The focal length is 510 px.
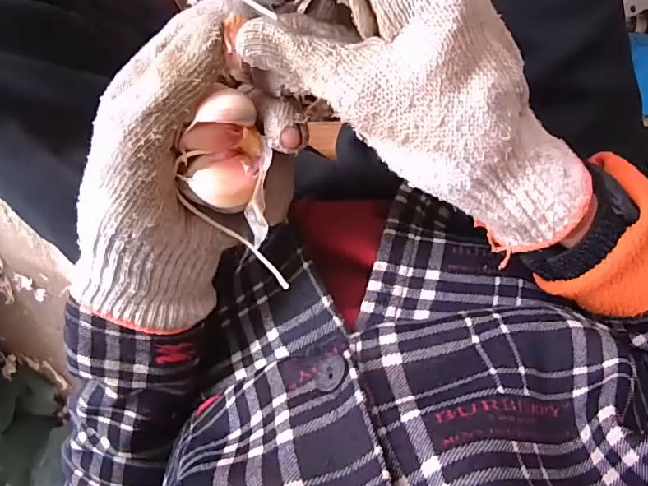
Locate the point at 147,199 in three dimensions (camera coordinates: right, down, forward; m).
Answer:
(-0.068, -0.015, 0.185)

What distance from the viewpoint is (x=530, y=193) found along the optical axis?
170mm

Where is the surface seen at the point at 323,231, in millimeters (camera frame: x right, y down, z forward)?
(0, -5, 253)

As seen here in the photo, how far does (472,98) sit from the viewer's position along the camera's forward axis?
0.498ft

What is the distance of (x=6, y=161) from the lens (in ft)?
0.878

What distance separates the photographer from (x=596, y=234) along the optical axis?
0.181 meters

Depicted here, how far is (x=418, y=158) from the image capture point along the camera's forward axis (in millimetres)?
165

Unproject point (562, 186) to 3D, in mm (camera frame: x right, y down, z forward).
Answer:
(88, -18, 172)

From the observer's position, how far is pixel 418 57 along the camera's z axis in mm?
147

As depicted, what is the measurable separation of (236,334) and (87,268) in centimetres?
8.6

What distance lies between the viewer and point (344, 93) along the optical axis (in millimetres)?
158

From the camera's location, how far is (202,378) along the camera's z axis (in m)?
0.254

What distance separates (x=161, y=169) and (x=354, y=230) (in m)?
0.104

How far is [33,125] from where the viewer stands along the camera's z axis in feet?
0.866
